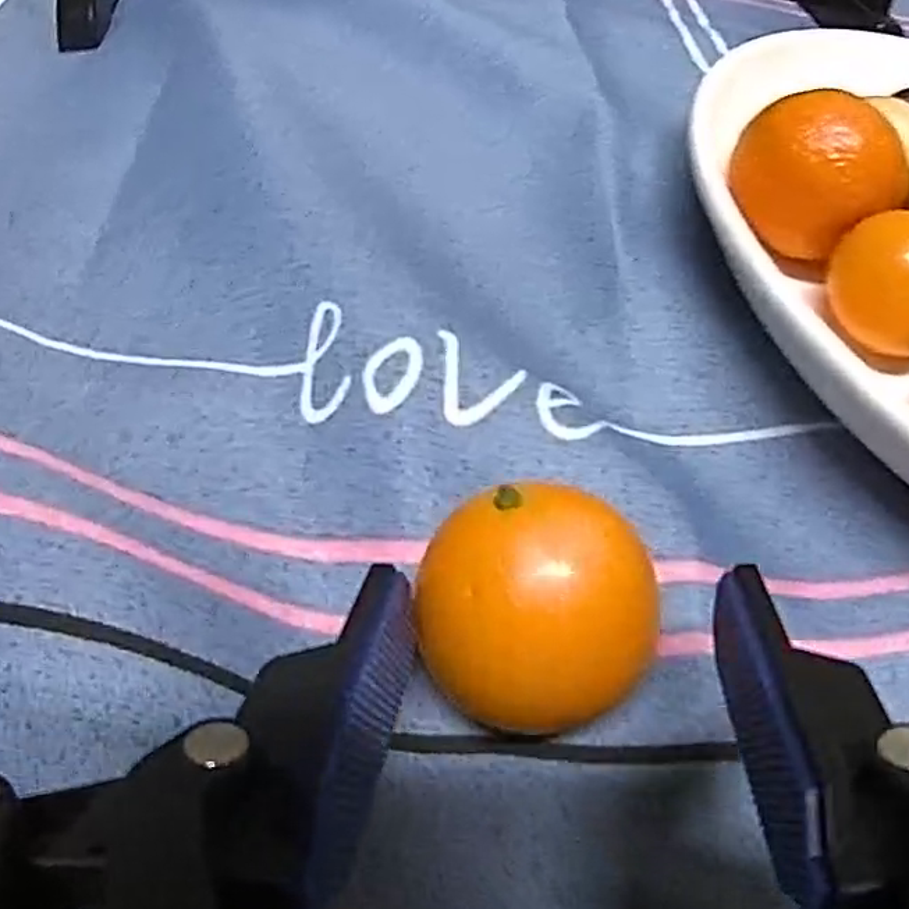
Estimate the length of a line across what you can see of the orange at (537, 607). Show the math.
Real size ≈ 3.8 cm
Endpoints: (537, 482), (537, 737)
Size in the image = 737 - 482 = 255 px
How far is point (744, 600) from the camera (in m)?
0.109
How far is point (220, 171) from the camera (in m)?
0.208
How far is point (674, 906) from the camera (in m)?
0.112
